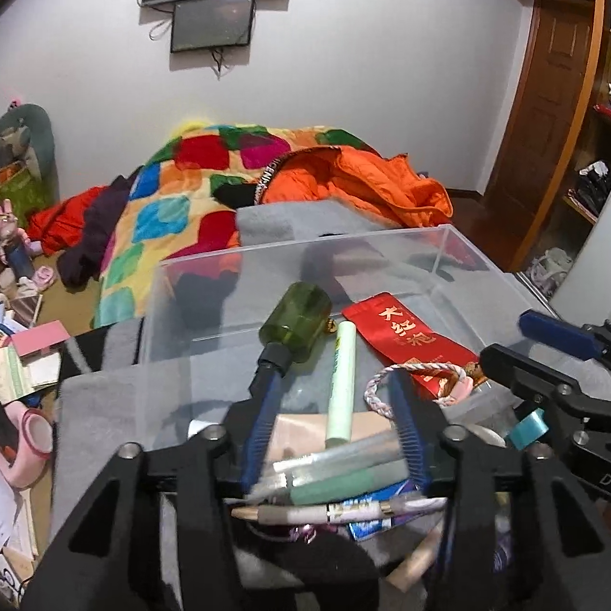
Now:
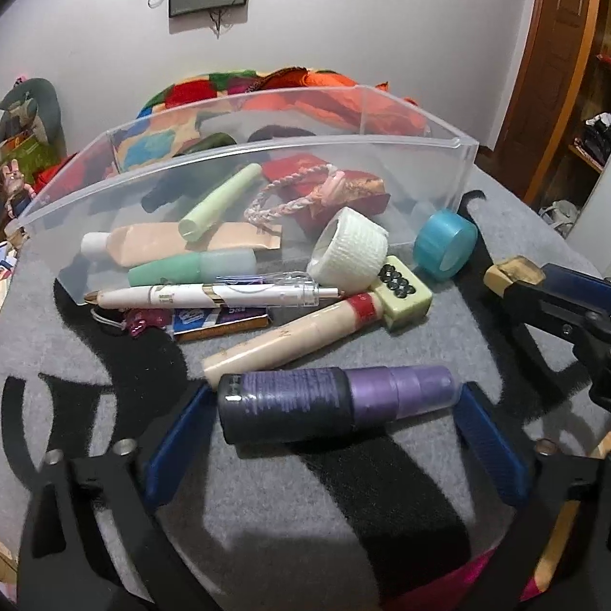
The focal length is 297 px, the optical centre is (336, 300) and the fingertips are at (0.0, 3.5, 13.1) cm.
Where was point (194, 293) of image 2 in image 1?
[371, 511]
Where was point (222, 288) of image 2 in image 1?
[397, 505]
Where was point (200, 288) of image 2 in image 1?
[377, 506]
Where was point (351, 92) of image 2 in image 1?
[434, 235]
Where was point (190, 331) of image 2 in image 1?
[369, 534]
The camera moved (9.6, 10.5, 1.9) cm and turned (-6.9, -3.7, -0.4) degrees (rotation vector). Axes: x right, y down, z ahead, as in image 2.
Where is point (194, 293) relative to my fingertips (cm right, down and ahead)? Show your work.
Same point in image 1: (371, 511)
Lens distortion: too large to triangulate
Depth by eye ≈ 12.7 cm
Right of the camera ≈ -6.6 cm
Down from the camera ≈ -0.3 cm
From the fingertips = (right, down, depth) − fingertips = (-6.6, -0.3, 12.7) − (0.0, 3.5, 13.1) = (-6.6, -3.8, -0.4) cm
Between the fingers? no
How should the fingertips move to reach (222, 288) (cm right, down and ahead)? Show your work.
Same point in image 1: (397, 505)
Lens distortion: too large to triangulate
Depth by eye ≈ 12.8 cm
Right of the camera ≈ -5.2 cm
Down from the camera ≈ -0.6 cm
From the fingertips = (right, down, depth) − fingertips = (-5.2, -0.6, 12.8) − (0.0, 3.5, 13.1) = (-5.2, -4.1, -0.3) cm
Between the fingers? no
